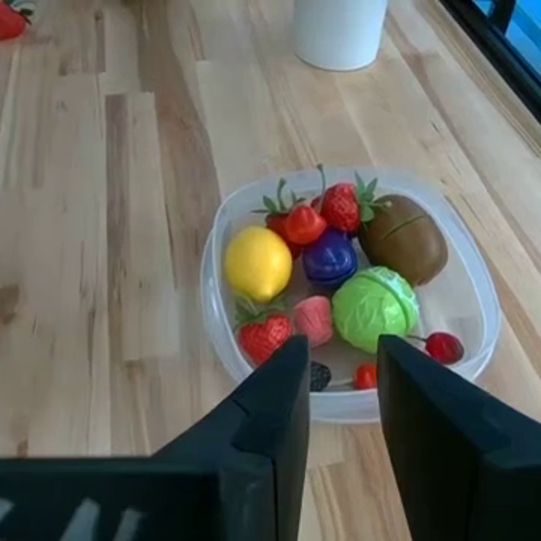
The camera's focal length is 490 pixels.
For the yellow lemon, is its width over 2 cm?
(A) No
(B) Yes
B
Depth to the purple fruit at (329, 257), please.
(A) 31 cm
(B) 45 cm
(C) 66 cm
A
